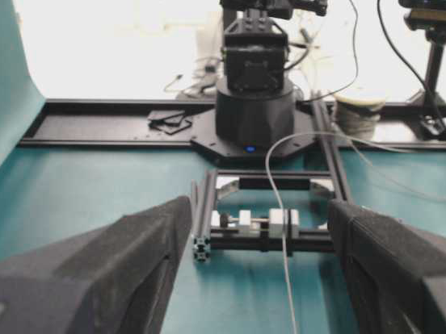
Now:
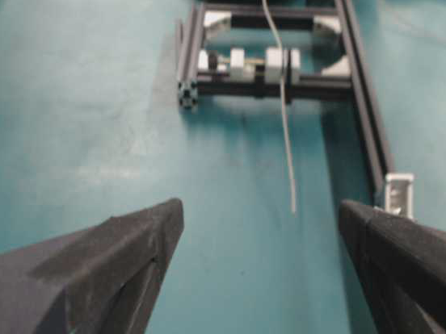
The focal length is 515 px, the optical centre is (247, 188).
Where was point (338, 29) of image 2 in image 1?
[331, 188]
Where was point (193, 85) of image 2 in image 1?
[207, 241]
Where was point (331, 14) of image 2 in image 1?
[325, 176]
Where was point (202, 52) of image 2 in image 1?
[214, 212]
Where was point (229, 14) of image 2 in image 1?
[237, 177]
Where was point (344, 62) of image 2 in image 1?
hidden
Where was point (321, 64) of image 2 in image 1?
[318, 222]
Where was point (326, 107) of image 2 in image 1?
[323, 259]
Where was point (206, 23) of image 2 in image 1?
[218, 186]
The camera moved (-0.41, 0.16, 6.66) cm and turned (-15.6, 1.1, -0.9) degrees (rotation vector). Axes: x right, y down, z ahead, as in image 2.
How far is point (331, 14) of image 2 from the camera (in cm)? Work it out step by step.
Match in image 1: (325, 176)
Lens distortion: small
Without the rotation = (325, 176) rotated by (15.6, -1.1, 0.9) degrees = (319, 33)
Parallax in y = 33 - 14 = 19 px
Pixels from centre = 33 - 188 = -155 px
Depth = (focal length * move down - pixels from centre * move ahead) / parallax = (515 * 0.16 - (-155) * 6.66) / 19 = (82.4 - (-1032.3)) / 19 = 1114.7 / 19 = 58.7 cm
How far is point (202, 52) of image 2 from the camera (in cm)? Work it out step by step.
Match in image 1: (214, 212)
Lens distortion: small
Without the rotation = (214, 212) rotated by (15.6, -1.1, 0.9) degrees = (204, 69)
Parallax in y = 69 - 52 = 17 px
Pixels from centre = 69 - 188 = -119 px
Depth = (focal length * move down - pixels from centre * move ahead) / parallax = (515 * 0.16 - (-119) * 6.66) / 17 = (82.4 - (-792.54)) / 17 = 874.94 / 17 = 51.5 cm
